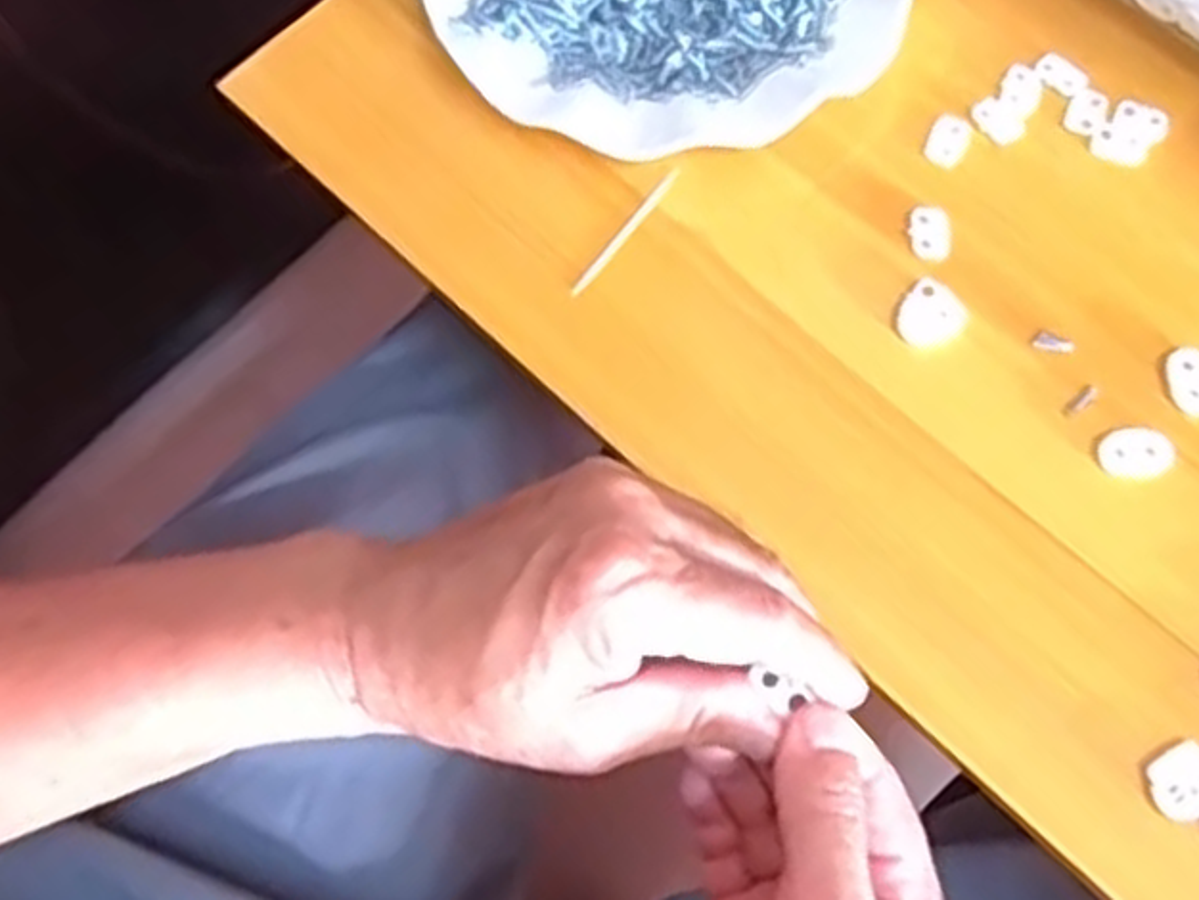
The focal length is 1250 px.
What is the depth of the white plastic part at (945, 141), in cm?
46.6
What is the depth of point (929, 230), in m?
0.447
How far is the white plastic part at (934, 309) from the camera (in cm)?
43.4
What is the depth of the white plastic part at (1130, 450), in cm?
41.5
